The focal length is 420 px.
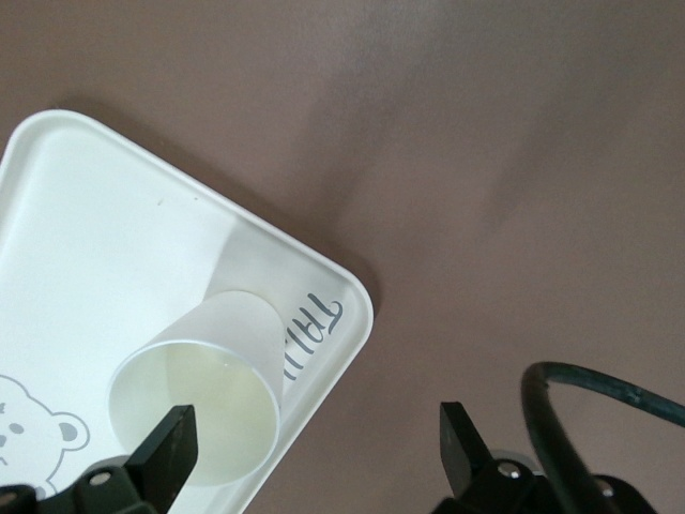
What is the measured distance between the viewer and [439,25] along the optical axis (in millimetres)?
208

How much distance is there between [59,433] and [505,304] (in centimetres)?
31.1

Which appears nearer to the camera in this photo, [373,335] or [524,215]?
[524,215]

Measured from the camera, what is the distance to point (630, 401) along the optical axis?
0.259 metres

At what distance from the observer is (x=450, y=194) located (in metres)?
0.233

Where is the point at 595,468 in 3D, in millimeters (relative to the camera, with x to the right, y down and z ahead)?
(174, 146, 285)

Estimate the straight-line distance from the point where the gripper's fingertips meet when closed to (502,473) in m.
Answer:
0.080

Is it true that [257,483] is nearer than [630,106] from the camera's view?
No

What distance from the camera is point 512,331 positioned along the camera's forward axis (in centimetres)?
25.6

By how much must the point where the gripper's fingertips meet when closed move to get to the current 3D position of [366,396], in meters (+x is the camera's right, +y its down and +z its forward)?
(0.025, 0.031, 0.108)

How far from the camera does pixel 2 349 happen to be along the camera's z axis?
0.264m

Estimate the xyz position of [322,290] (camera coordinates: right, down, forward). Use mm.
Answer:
(-13, 19, 247)

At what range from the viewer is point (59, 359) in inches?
10.44

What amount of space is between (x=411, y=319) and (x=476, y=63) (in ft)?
0.483

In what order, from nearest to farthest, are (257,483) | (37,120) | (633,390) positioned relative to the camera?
1. (37,120)
2. (633,390)
3. (257,483)

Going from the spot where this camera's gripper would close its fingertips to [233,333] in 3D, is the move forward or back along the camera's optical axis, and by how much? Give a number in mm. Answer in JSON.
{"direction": "forward", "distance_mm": 23}

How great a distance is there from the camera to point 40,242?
9.49 inches

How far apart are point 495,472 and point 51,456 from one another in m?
0.319

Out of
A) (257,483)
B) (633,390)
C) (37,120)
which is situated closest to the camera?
(37,120)

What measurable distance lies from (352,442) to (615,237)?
0.210 meters

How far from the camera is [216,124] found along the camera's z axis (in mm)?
224

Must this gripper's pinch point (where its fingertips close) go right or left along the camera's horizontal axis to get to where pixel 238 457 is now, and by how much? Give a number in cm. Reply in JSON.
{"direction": "left", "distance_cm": 4.1}

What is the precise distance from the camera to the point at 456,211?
0.235 metres

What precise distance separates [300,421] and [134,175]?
179 millimetres

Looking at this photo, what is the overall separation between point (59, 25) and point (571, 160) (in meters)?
0.279

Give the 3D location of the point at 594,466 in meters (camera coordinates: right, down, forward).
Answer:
(0.173, 0.144, 0.285)

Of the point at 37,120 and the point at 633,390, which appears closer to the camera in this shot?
the point at 37,120
